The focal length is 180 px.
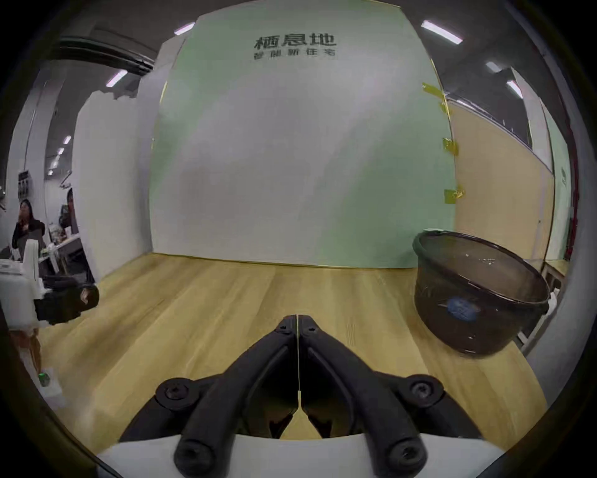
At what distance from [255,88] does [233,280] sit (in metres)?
0.603

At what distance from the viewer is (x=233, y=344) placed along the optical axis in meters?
0.251

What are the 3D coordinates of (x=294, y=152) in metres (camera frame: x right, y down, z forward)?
(-0.010, -0.246, 0.464)

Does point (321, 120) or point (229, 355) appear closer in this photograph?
point (229, 355)

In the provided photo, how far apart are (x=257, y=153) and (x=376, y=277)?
0.498 metres

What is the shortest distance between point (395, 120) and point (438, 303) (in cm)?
51.5

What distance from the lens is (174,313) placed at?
298 mm

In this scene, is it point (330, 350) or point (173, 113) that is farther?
point (173, 113)

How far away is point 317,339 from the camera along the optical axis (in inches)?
3.10

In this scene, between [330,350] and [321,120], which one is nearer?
[330,350]

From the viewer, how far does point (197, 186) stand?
50.5 cm

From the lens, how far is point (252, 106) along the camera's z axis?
0.441 metres

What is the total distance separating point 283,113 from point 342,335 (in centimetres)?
58.5

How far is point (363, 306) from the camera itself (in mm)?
356

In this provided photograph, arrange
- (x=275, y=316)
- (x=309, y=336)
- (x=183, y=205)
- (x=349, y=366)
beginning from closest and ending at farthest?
(x=349, y=366)
(x=309, y=336)
(x=275, y=316)
(x=183, y=205)

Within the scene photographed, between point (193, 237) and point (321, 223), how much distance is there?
0.432 metres

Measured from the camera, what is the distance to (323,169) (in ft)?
1.534

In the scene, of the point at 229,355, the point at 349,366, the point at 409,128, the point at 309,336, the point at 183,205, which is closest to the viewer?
the point at 349,366

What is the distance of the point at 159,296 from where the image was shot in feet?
1.115

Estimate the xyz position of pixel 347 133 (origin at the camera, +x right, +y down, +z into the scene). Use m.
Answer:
(0.142, -0.304, 0.440)

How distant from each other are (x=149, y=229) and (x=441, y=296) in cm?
95.5

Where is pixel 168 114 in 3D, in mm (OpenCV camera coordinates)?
(-515, -495, 450)

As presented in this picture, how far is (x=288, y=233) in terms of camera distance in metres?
0.515
